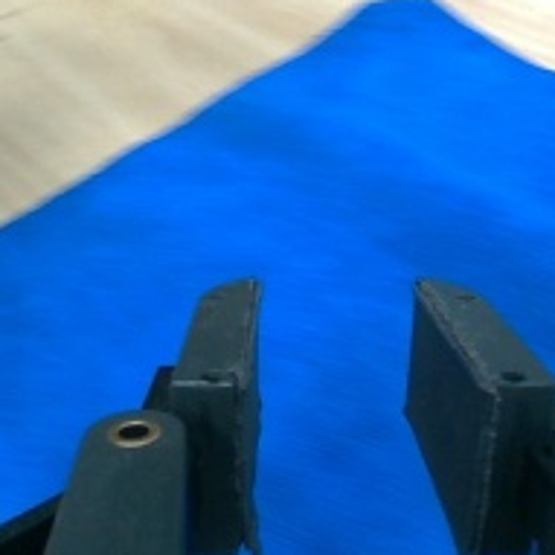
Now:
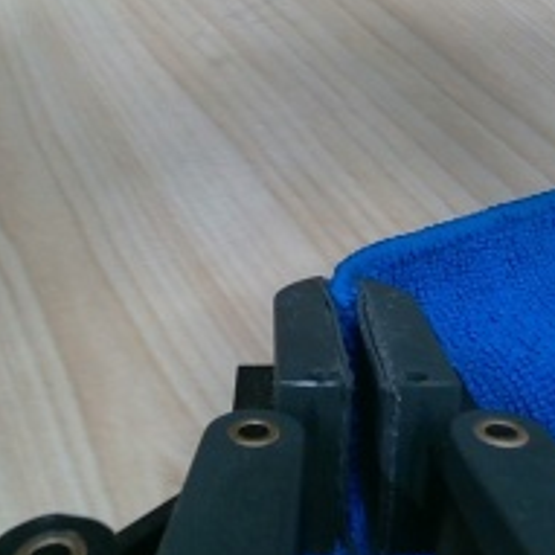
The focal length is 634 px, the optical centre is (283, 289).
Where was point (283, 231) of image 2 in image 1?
out of view
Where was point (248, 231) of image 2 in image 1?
out of view
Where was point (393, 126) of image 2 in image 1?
out of view
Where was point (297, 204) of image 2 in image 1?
out of view
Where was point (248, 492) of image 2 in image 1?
on the gripper
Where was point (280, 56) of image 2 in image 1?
out of view
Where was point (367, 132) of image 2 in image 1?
out of view
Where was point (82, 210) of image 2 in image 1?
out of view
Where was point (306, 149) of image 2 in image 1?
out of view
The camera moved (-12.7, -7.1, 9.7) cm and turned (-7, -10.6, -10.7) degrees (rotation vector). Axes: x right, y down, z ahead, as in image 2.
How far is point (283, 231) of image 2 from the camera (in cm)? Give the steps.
In image 1: out of view, so can't triangulate
Depth ~ 16.6 cm
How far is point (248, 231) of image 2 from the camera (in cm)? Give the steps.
In image 1: out of view, so can't triangulate
Depth ~ 16.6 cm
